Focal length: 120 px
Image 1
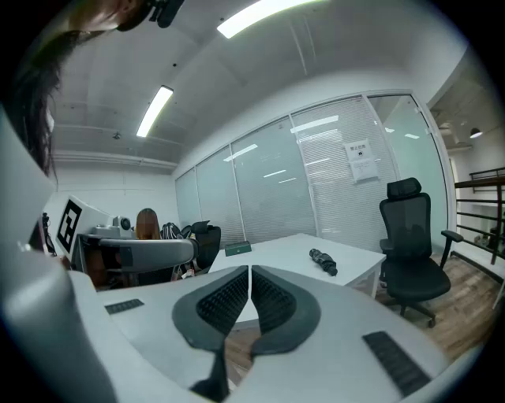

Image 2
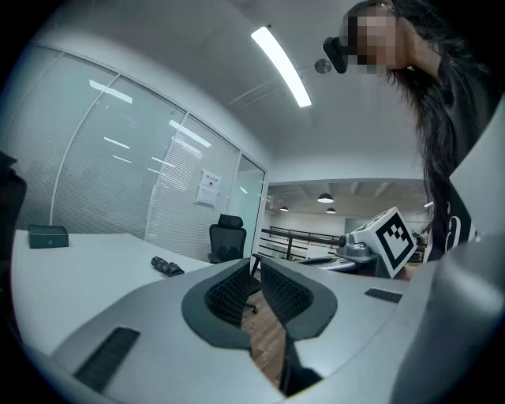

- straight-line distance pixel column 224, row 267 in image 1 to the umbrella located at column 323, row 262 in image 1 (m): 0.63
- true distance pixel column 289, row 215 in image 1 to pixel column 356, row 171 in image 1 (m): 0.96
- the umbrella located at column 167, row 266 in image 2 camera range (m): 0.48
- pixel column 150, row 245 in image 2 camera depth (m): 0.78
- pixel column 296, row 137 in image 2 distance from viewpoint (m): 2.65
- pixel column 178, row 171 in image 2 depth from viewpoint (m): 1.26
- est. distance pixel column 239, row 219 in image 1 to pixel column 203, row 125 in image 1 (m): 2.19
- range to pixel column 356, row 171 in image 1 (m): 1.07
